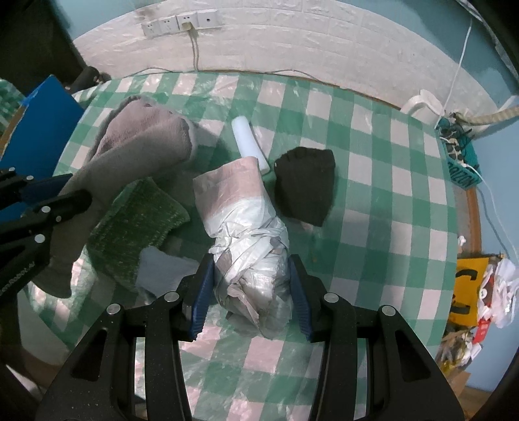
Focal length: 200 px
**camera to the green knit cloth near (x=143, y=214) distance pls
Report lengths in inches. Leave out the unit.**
7.2

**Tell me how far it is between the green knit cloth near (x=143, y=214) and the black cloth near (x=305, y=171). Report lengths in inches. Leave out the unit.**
6.3

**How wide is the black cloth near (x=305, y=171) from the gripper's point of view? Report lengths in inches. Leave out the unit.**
2.0

